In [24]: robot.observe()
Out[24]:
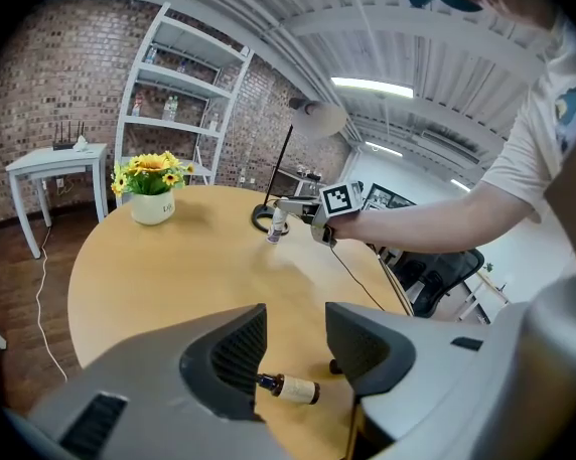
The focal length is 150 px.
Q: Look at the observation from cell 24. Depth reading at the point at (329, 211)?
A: ~0.32 m.
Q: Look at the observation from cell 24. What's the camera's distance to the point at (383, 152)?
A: ~4.61 m.
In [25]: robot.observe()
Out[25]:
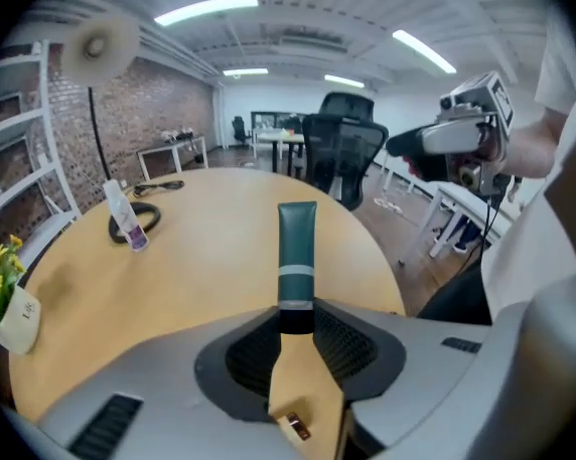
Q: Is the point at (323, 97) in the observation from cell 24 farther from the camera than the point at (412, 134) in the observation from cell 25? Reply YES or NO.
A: YES.
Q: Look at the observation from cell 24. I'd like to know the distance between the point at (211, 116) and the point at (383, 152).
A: ~5.55 m.
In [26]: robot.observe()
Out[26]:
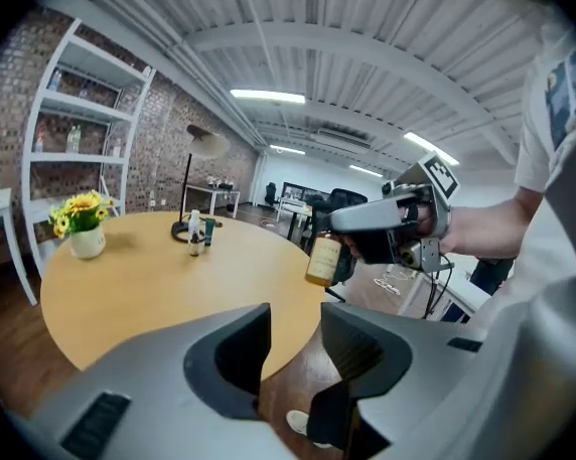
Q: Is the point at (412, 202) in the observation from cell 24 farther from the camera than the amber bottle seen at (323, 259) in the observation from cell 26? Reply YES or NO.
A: YES.
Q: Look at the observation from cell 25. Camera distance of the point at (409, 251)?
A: ~1.12 m.
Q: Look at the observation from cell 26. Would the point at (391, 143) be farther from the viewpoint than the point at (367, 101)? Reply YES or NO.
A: YES.
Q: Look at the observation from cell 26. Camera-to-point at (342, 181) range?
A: ~5.11 m.
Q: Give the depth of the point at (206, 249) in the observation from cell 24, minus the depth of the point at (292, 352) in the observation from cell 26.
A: 0.10 m.
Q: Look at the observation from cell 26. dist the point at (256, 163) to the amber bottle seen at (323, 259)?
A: ~6.52 m.
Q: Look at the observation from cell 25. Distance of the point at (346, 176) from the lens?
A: ~0.99 m.
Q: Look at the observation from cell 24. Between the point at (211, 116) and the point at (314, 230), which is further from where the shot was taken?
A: The point at (211, 116).
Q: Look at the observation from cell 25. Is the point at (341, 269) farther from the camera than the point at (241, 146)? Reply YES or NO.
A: NO.
